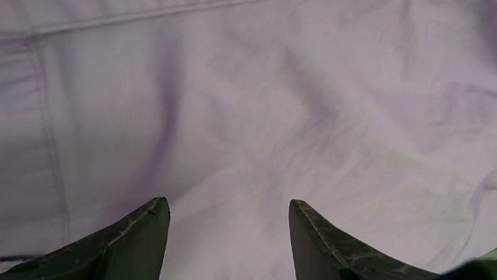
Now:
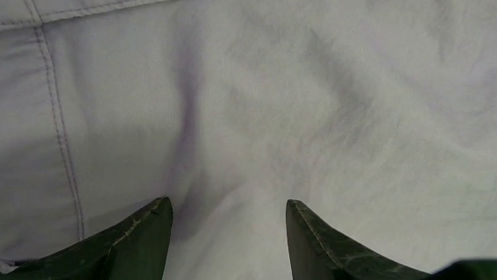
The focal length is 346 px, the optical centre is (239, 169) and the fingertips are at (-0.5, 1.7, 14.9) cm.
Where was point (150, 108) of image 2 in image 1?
[134, 115]
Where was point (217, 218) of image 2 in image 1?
[193, 217]
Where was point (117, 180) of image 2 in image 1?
[102, 181]
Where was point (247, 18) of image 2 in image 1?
[227, 34]
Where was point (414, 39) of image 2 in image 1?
[380, 56]
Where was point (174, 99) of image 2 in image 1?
[157, 107]
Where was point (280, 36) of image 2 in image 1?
[258, 51]
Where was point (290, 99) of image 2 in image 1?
[265, 109]
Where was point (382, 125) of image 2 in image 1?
[349, 134]
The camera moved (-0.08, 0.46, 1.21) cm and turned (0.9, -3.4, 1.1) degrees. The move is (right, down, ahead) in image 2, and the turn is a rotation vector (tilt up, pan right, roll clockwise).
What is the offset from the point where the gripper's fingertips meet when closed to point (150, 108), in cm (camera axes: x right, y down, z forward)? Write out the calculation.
In image 1: (134, 115)
Lens distortion: small
With the camera's turn undone = (134, 115) rotated by (-0.9, 3.4, -1.1) degrees = (155, 123)
Shift in y = 123 - 108 = 15 px
Pixels from centre = 123 - 169 = -46 px
Depth = (focal length * move down - pixels from centre * move ahead) / shift = (346 * 0.46 - (-46) * 1.21) / 15 = (159.16 - (-55.66)) / 15 = 214.82 / 15 = 14.3 cm
Right of the camera = (x - centre x) * depth / focal length = (150 - 239) * 14.3 / 346 = -3.7 cm
Down from the camera = (y - centre y) * depth / focal length = (108 - 169) * 14.3 / 346 = -2.5 cm
Offset = (right, down, depth) - fingertips = (-3.7, -2.5, 14.3) - (-0.5, 1.7, 14.9) = (-3.2, -4.2, -0.6) cm
Is that point where the fingertips would close? no
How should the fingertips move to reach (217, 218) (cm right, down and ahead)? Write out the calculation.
In image 1: (193, 217)
Lens distortion: small
With the camera's turn undone = (193, 217) rotated by (-0.9, 3.4, -1.1) degrees = (215, 223)
Shift in y = 223 - 218 = 5 px, too small to triangulate
Depth by eye ≈ 18.2 cm
Right of the camera = (x - centre x) * depth / focal length = (217 - 239) * 18.2 / 346 = -1.2 cm
Down from the camera = (y - centre y) * depth / focal length = (218 - 169) * 18.2 / 346 = 2.6 cm
Offset = (right, down, depth) - fingertips = (-1.2, 2.6, 18.2) - (-0.5, 1.7, 14.9) = (-0.7, 0.9, 3.3) cm
Is that point where the fingertips would close? no
